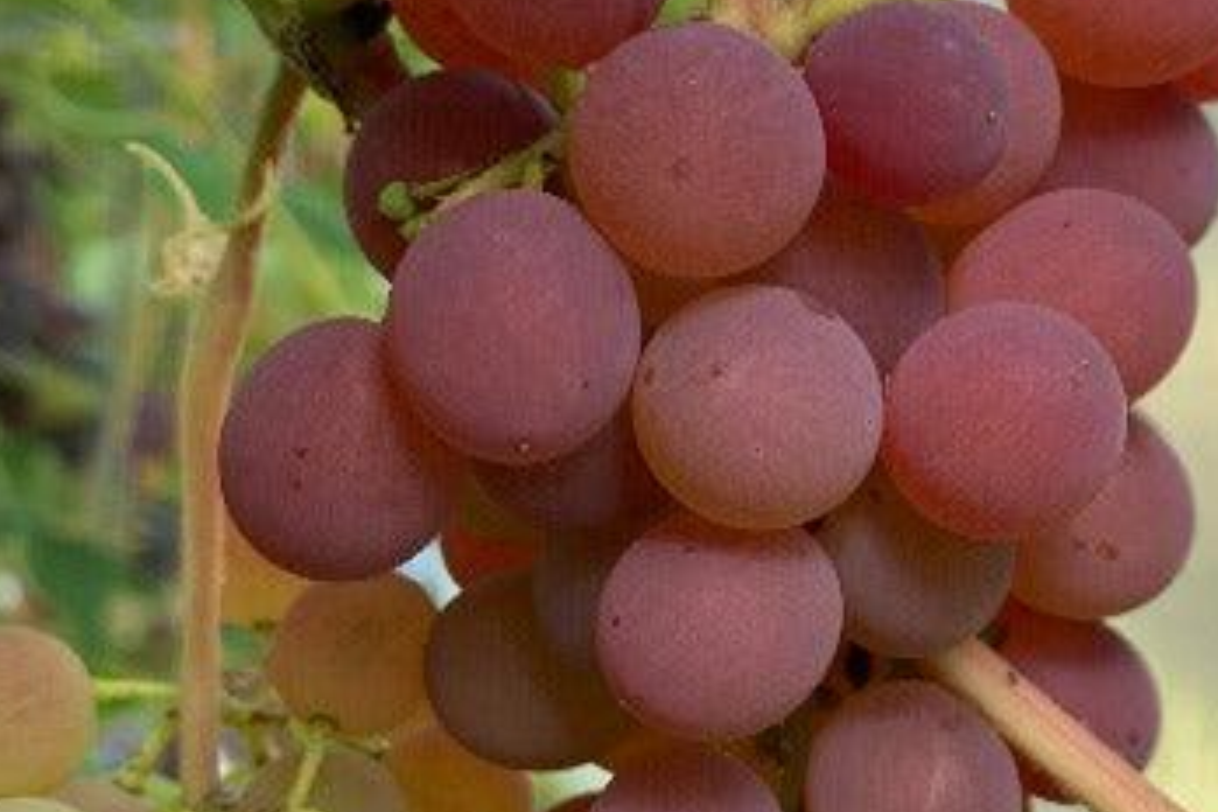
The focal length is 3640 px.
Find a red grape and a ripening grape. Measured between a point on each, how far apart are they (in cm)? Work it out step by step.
Red grape: at (330, 456), depth ≈ 23.9 cm
Ripening grape: at (512, 327), depth ≈ 22.7 cm
Offset in the image plane ≈ 1.6 cm
Depth offset = 23.9 - 22.7 = 1.2 cm
Distance = √(offset in the image plane² + depth offset²) = √(1.6² + 1.2²) = 2.0 cm
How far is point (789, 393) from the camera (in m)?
0.230
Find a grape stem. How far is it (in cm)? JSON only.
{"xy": [204, 463], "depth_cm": 26.6}
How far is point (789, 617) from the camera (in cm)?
23.7
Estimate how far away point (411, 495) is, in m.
0.243
